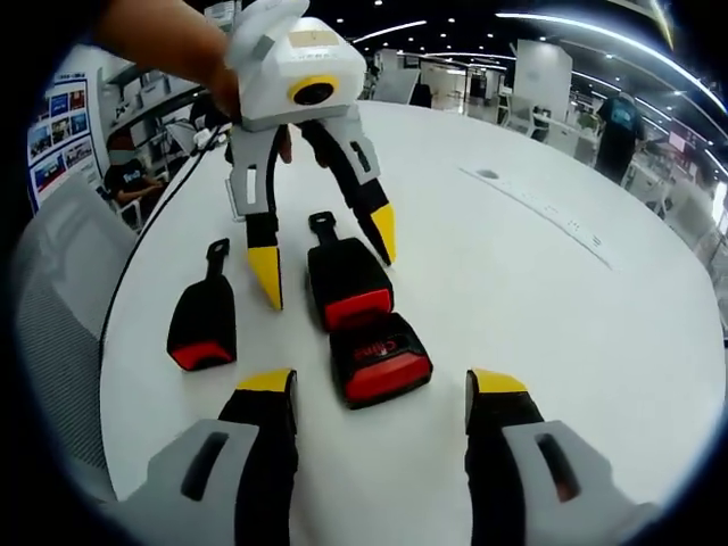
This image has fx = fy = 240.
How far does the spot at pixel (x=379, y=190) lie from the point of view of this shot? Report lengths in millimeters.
181 mm
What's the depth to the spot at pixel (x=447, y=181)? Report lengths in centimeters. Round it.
34 cm
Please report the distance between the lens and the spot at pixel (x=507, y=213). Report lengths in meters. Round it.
0.28 m
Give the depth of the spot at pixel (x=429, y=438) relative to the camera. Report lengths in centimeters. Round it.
11 cm
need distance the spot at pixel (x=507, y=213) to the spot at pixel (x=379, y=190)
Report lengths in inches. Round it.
8 in
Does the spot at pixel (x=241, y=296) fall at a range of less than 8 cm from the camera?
no
